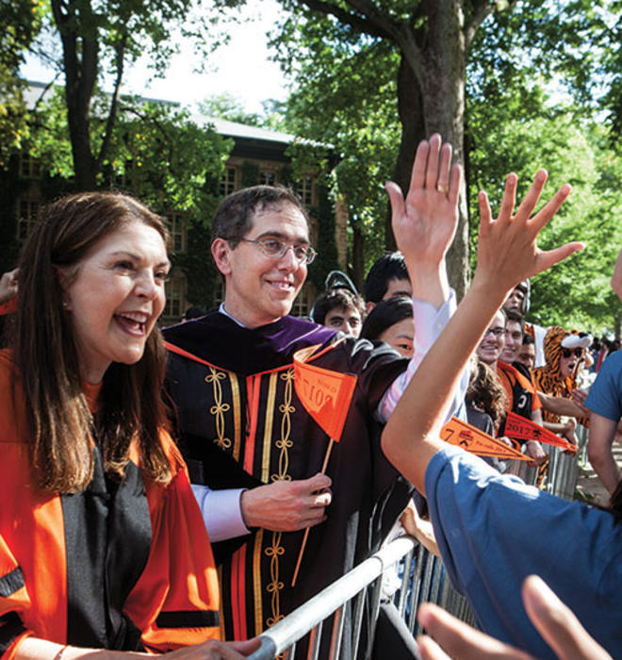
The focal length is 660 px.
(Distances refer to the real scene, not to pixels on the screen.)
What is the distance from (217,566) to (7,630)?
110cm

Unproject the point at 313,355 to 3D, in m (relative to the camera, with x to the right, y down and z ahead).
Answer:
(0.01, 0.10, 2.62)

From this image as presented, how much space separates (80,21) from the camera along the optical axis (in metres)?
10.9

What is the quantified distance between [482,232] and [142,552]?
49.7 inches

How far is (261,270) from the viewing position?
2707mm

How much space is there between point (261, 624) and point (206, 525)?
46 cm

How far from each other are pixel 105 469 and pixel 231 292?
1.15 meters

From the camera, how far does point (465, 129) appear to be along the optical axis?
630 inches

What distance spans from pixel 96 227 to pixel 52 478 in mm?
716

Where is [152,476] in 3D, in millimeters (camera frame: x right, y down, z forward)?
(-475, 438, 1970)

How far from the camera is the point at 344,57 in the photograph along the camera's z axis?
16234mm

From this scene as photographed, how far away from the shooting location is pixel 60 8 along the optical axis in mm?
13562

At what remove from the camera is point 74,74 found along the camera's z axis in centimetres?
1461

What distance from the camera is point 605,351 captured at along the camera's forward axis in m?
23.2

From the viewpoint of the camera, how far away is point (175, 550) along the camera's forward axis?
2002mm

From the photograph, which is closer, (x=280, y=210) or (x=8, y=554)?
(x=8, y=554)

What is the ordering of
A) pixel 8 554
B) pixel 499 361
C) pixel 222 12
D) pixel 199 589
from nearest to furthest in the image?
pixel 8 554
pixel 199 589
pixel 499 361
pixel 222 12

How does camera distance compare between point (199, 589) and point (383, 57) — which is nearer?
point (199, 589)

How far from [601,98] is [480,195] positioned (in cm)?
1555

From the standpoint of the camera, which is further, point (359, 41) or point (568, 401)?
point (359, 41)

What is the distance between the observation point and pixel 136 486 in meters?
1.91

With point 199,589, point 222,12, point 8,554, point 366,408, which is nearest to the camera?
point 8,554

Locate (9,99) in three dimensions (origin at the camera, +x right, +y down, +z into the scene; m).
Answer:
(-6.53, -5.00, 14.28)
